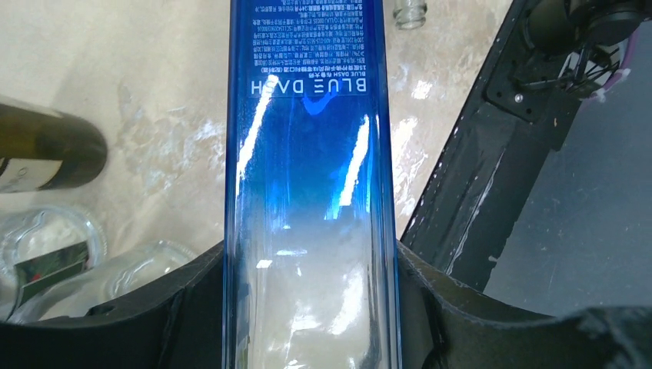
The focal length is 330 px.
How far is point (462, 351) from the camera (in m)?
0.062
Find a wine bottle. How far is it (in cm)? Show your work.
Pixel: (53, 145)
Edges: (53, 111), (53, 188)
Span in the image = 188 − 111 = 77 px
Actual span ≈ 6.6 cm
Distance from the camera = focal length × actual span / span in the image = 330 × 6.6 / 77 = 28.3 cm
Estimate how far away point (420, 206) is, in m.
0.371
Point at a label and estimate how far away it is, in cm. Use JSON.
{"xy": [25, 173], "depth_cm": 24.0}
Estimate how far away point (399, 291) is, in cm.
11.0
